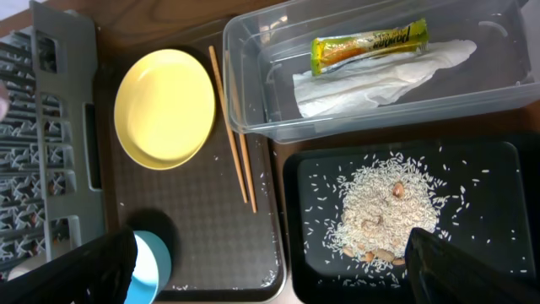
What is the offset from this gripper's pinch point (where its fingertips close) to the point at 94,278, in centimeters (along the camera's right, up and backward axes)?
(-4.8, -0.1, 2.0)

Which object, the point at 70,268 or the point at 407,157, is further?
the point at 407,157

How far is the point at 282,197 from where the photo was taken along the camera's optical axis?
37.5 cm

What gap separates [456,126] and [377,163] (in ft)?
0.32

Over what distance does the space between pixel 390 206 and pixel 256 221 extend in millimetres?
177

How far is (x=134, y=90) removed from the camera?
0.46m

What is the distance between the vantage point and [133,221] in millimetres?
451

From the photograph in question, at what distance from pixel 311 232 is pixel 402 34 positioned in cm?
26.6

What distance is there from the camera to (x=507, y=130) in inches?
11.82

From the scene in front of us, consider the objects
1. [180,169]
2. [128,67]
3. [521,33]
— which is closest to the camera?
[521,33]

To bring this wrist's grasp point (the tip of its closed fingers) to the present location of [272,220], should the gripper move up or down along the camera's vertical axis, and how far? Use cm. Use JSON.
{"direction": "down", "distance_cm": 6.2}

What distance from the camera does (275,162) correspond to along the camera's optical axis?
1.250 ft

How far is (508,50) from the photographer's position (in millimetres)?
297

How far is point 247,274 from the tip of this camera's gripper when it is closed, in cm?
32.4

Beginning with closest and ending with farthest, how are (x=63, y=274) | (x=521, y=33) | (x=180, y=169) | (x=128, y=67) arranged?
1. (x=63, y=274)
2. (x=521, y=33)
3. (x=180, y=169)
4. (x=128, y=67)

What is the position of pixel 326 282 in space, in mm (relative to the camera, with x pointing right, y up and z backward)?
(76, -170, -352)

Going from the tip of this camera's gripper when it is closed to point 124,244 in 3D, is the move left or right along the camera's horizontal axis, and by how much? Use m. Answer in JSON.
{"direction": "left", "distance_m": 0.046}

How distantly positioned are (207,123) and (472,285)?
383 millimetres

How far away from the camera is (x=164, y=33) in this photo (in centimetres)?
44.9

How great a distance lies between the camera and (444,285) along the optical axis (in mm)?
76

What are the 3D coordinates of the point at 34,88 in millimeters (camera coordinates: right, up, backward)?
(-347, 93, -404)

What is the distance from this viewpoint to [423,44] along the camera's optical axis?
308 millimetres

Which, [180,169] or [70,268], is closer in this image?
[70,268]

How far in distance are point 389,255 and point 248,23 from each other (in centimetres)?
33.0

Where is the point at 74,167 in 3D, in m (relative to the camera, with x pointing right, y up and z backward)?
(-0.302, -0.026, -0.425)
